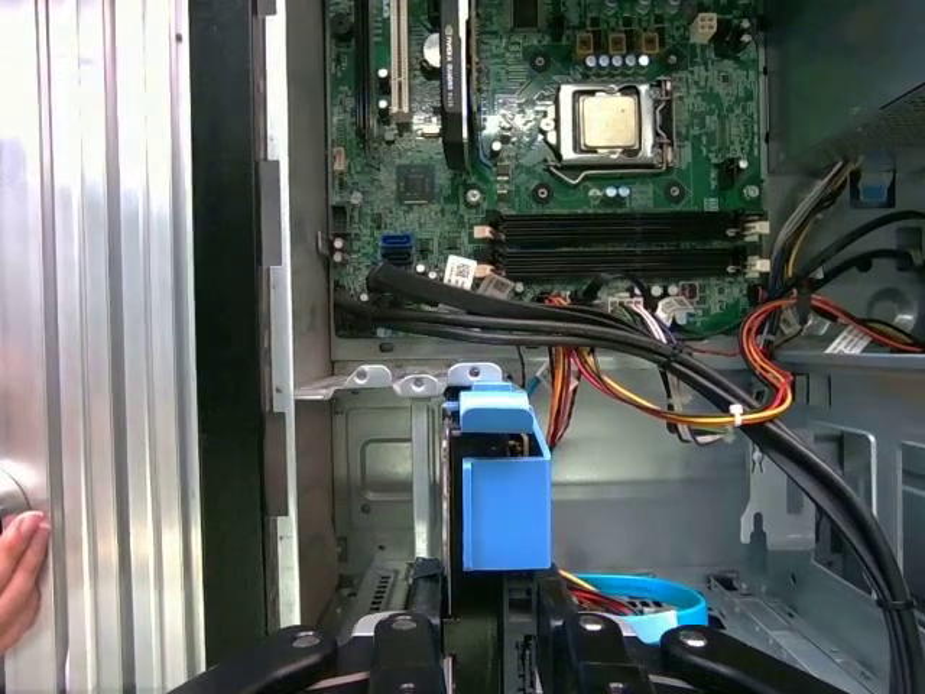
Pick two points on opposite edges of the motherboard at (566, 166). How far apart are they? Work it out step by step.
Actual size ≈ 24.3 cm
Endpoints: (331, 166), (760, 166)
Size in the image = 760 − 331 = 429 px
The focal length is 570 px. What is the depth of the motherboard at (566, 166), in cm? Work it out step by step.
Depth = focal length × actual size ÷ size in the image = 570 × 24.3 ÷ 429 = 32.3 cm
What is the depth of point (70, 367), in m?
0.342
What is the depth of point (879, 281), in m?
0.331
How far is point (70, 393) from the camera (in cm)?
34.2
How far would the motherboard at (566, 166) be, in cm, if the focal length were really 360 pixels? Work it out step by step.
Depth = focal length × actual size ÷ size in the image = 360 × 24.3 ÷ 429 = 20.4 cm
